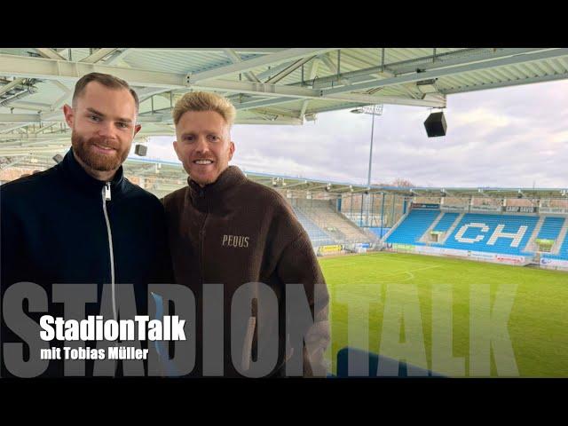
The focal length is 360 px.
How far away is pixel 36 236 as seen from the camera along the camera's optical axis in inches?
55.7

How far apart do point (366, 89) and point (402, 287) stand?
11.2 meters

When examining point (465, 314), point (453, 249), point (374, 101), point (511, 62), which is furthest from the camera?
point (453, 249)

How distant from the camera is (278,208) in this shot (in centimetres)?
161

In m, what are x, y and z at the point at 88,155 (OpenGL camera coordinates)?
(-0.80, 0.23, -1.48)

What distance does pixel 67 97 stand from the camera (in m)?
6.01

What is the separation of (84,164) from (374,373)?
156 centimetres

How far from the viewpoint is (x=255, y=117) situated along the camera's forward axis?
8.22 m

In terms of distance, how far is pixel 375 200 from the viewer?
32250 mm

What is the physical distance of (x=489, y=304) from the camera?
12.8 m

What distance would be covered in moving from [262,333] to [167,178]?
2239 cm

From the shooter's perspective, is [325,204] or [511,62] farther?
[325,204]

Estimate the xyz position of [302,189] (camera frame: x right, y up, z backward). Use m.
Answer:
(1.46, 1.88, -29.17)

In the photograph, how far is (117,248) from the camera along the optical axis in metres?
1.56

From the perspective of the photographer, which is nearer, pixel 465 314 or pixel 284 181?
pixel 465 314

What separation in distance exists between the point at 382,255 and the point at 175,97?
2125 centimetres

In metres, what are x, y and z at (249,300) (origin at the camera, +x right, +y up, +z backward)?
(-0.14, -0.37, -1.54)

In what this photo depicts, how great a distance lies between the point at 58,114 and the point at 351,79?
6.12m

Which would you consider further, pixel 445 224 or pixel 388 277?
pixel 445 224

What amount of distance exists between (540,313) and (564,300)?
3183 mm

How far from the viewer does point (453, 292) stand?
14320 mm

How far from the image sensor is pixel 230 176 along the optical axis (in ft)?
5.42

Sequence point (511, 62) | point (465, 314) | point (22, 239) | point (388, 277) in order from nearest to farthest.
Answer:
point (22, 239), point (511, 62), point (465, 314), point (388, 277)
